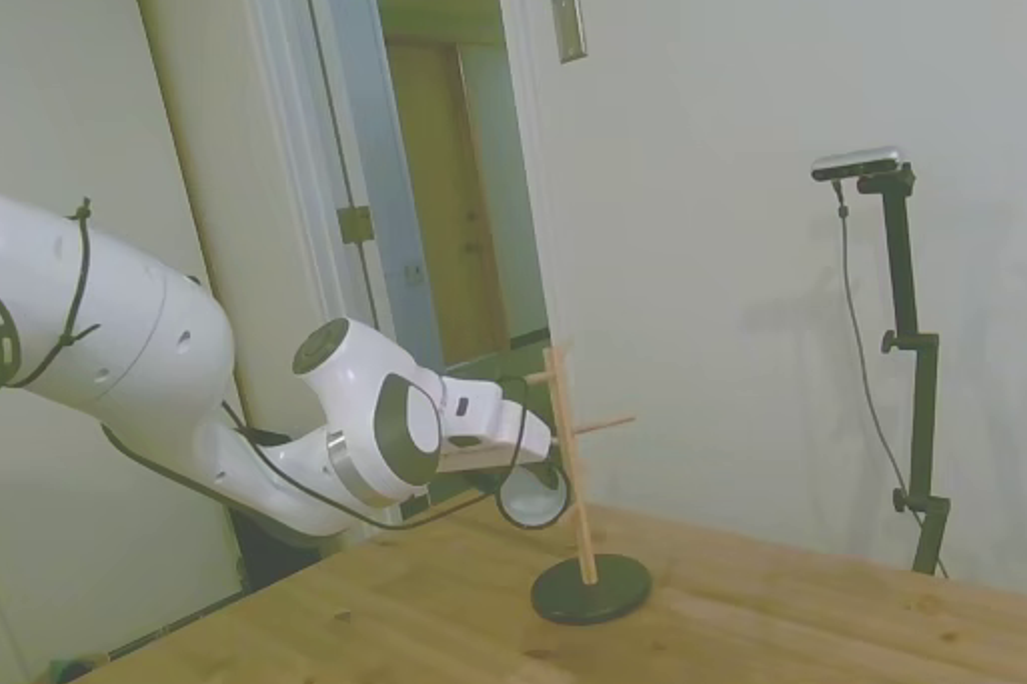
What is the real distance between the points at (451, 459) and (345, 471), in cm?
21.0
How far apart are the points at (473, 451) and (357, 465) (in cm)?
19.4
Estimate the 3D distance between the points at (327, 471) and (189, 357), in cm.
19.9
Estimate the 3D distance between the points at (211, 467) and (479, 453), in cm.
28.7
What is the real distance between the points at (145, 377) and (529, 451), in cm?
40.2
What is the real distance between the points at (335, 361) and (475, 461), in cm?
23.2
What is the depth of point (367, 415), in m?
0.69
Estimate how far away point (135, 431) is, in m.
0.54
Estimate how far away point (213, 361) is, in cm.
53.2
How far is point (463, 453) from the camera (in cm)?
86.7
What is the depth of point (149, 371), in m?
0.50
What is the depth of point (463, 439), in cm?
79.6
